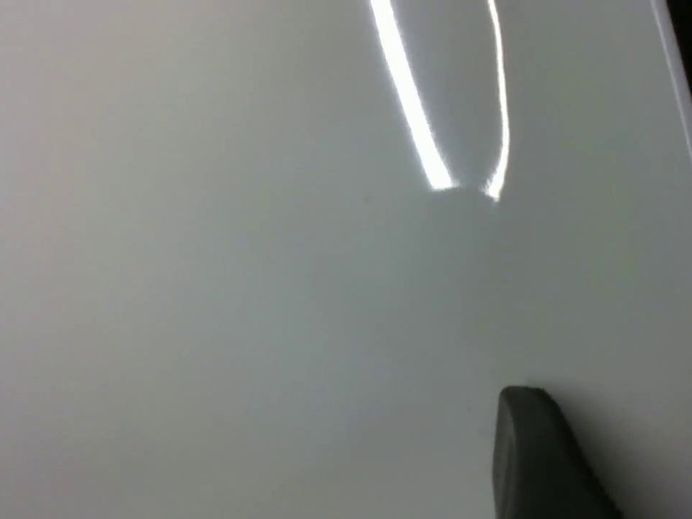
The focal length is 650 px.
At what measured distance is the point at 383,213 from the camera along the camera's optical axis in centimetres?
12.9

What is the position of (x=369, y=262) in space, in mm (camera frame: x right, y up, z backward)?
(5, -1, -131)

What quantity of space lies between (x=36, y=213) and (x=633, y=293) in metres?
0.138

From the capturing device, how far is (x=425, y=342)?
0.128 metres

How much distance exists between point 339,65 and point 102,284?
0.079 m

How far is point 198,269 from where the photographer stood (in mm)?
147

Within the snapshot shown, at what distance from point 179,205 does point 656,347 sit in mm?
101

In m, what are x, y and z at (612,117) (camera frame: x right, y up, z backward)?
(0.043, 0.023, -0.105)

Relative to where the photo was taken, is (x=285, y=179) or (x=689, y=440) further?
(x=285, y=179)

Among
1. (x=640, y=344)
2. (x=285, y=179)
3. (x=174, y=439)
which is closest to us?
(x=640, y=344)

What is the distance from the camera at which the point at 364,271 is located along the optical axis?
0.433 feet

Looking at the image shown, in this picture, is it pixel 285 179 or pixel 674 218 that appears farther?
pixel 285 179

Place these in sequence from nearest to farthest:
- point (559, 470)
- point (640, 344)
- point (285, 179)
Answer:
1. point (559, 470)
2. point (640, 344)
3. point (285, 179)

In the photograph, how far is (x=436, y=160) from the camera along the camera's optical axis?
0.123m

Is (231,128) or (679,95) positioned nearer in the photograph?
(679,95)

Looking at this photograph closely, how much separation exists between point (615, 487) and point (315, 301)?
0.218 ft

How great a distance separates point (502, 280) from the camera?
0.120 m

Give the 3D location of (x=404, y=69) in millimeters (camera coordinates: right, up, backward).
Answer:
(11, 36, -123)

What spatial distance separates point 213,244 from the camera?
0.474 ft

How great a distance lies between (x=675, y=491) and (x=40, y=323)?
0.149m

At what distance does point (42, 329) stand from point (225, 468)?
0.061m

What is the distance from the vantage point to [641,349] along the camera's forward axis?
0.108m

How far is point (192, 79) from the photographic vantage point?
0.463ft
